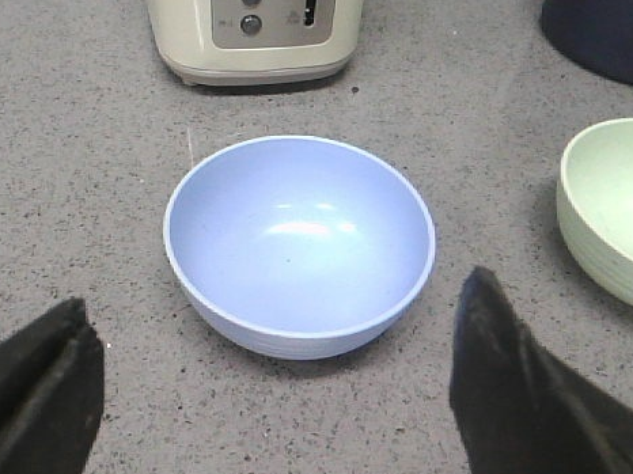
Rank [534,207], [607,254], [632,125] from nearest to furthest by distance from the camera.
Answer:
[607,254] → [632,125] → [534,207]

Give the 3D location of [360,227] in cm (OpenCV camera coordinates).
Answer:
(2.5, -0.5, 37.9)

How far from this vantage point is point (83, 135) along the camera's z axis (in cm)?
44.3

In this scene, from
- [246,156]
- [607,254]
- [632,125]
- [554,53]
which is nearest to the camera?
[607,254]

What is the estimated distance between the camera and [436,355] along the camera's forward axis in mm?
354

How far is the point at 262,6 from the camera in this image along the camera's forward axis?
1.406 feet

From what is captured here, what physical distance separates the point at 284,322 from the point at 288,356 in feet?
0.14

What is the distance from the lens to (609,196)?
1.362 feet

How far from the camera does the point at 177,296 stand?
0.36m

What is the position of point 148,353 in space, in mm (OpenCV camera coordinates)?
(-85, 59, 339)

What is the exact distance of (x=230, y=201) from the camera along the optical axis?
14.62 inches

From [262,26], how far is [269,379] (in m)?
0.23

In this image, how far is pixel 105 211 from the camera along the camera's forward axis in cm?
39.9

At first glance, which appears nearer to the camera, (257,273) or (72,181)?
(257,273)

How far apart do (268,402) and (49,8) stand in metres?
0.40

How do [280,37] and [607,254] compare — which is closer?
[607,254]

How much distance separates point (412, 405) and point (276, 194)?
0.450ft

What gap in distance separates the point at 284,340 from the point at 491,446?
193mm

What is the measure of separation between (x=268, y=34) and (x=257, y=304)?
0.20 m

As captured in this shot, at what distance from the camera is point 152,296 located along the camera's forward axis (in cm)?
36.2

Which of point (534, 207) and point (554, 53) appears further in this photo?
point (554, 53)

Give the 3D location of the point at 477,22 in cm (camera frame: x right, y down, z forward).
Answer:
(14.0, -18.7, 58.2)

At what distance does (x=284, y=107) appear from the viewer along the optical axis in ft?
1.58
